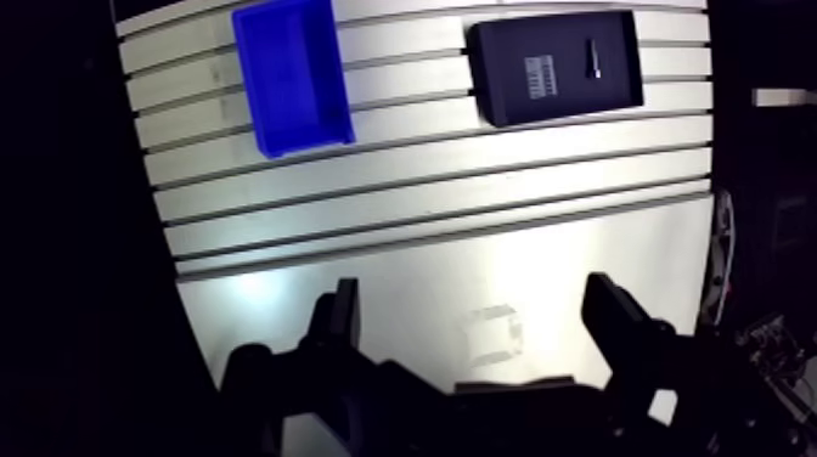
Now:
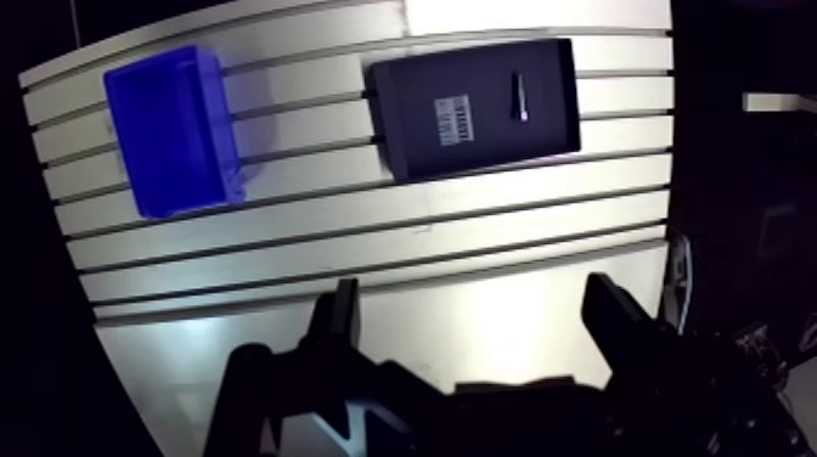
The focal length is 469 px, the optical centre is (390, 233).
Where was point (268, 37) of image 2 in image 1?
out of view
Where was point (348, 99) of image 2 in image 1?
[449, 55]
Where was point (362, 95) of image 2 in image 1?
[462, 52]
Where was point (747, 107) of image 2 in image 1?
[756, 102]
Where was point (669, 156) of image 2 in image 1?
[710, 117]
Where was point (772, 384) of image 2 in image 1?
[792, 371]
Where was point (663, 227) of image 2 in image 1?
[708, 181]
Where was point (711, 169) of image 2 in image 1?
[727, 161]
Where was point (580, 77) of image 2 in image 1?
[641, 45]
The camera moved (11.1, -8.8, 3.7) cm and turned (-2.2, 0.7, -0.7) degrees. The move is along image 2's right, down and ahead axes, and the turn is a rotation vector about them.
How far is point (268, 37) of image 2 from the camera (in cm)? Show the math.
Match in image 1: out of view, so can't triangulate
Estimated depth ≈ 43.7 cm
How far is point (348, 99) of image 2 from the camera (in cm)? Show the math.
Match in image 1: (449, 55)
Lens distortion: too large to triangulate
Estimated depth ≈ 47.6 cm
